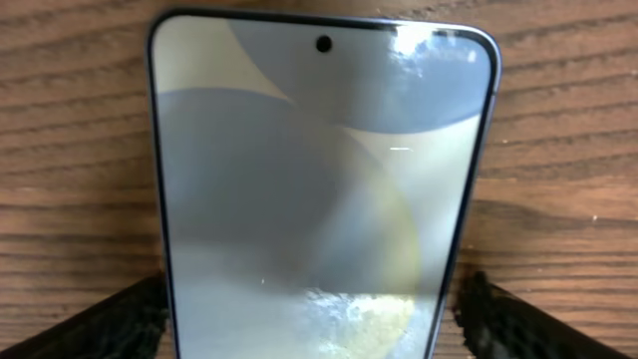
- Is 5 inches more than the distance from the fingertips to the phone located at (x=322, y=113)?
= yes
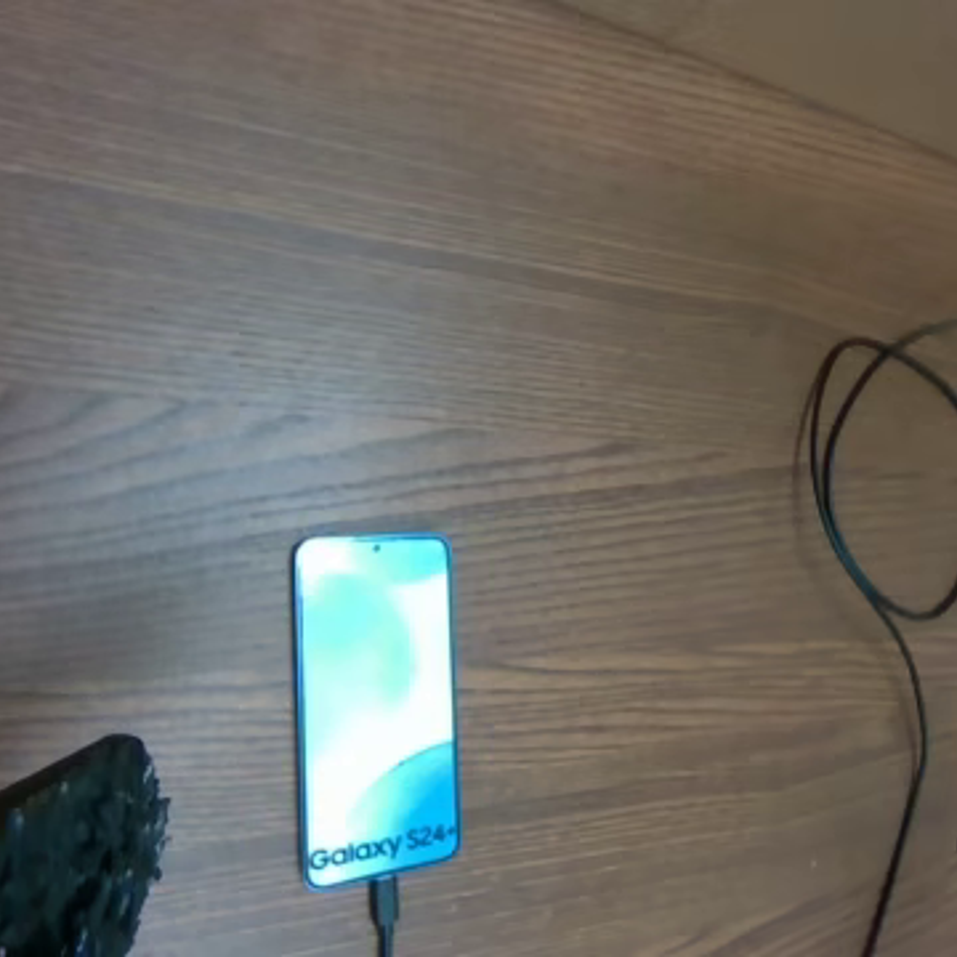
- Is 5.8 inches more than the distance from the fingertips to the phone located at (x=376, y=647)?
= no
